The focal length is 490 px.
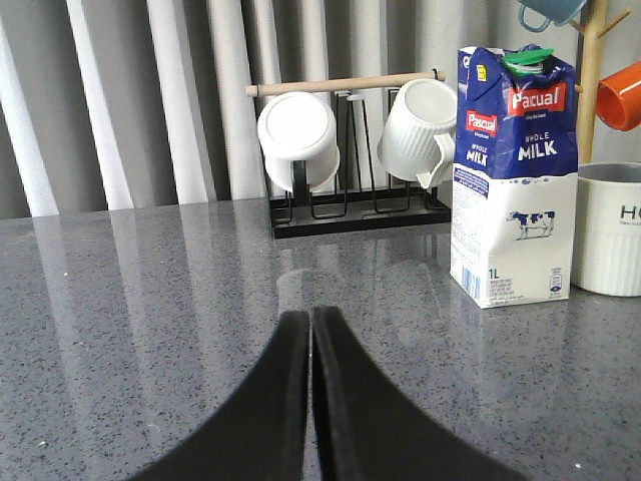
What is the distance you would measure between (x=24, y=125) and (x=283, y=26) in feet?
1.289

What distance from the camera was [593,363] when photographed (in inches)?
12.59

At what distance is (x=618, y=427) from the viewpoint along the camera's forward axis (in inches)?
10.50

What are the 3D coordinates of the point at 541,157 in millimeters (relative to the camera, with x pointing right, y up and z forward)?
(157, 43, 353)

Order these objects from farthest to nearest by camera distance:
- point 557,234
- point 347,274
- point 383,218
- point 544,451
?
point 383,218 → point 347,274 → point 557,234 → point 544,451

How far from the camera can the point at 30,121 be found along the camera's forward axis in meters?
0.698

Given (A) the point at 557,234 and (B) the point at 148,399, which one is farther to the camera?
(A) the point at 557,234

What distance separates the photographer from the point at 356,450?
0.207 ft

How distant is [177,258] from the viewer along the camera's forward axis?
1.788 feet

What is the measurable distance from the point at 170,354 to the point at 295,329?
11.59 inches

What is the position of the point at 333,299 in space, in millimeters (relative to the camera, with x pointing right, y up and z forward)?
(10, -70, 428)

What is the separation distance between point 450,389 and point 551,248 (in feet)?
0.481

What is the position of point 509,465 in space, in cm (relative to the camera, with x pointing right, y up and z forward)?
(9.4, -12.4, 24.8)

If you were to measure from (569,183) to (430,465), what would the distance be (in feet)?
1.146

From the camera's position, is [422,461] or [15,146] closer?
[422,461]

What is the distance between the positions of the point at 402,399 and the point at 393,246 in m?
0.463

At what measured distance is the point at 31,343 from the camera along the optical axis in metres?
0.395

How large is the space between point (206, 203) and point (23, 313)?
0.329 metres

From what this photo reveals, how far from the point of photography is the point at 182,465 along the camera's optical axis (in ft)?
0.200

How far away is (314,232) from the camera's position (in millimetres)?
588

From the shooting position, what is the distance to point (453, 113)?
0.533 meters

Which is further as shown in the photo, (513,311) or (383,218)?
(383,218)

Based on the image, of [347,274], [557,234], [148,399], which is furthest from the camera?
[347,274]
